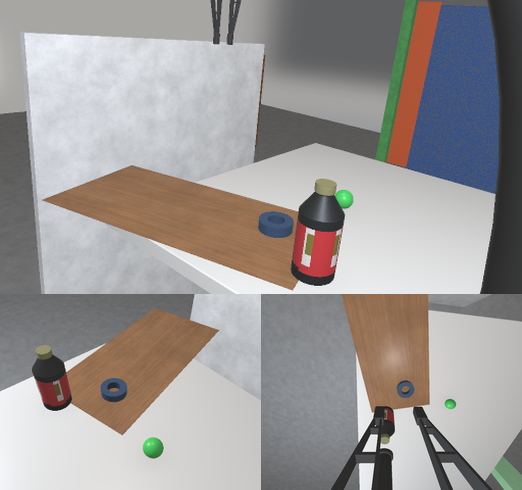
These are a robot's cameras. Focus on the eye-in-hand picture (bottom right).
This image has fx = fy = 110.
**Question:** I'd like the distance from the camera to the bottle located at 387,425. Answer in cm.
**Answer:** 36.5 cm

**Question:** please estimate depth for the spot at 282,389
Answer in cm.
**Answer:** 131.2 cm

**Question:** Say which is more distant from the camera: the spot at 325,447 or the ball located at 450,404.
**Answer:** the spot at 325,447

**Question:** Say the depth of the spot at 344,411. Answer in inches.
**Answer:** 57.0 in

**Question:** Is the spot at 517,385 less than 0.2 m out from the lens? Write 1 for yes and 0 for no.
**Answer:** 0

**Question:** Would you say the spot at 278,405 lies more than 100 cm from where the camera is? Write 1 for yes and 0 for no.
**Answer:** 1

